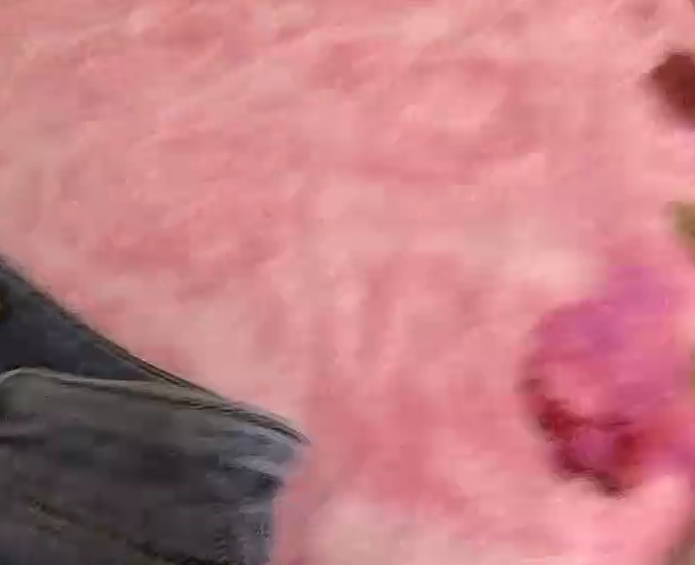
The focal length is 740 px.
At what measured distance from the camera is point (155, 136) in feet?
0.960

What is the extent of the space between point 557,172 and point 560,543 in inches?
4.28

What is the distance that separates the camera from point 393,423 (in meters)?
0.186

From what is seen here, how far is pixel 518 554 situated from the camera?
0.526 ft

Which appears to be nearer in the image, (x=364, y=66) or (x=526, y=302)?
(x=526, y=302)

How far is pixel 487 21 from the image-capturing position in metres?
0.276

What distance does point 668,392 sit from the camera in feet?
0.571

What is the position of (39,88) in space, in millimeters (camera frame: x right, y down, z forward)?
(-153, -106, 361)

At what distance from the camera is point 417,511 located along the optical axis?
171 mm

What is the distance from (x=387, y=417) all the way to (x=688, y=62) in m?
0.163

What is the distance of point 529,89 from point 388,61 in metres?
0.057

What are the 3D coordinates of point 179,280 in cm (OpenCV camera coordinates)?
(-5.3, -0.1, 23.8)

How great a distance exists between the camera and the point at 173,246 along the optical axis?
24.9cm

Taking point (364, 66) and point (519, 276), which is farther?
point (364, 66)

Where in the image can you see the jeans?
(29, 459)

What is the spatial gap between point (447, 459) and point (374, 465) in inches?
0.72

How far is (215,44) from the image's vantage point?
323 mm

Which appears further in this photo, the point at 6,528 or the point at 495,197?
the point at 495,197
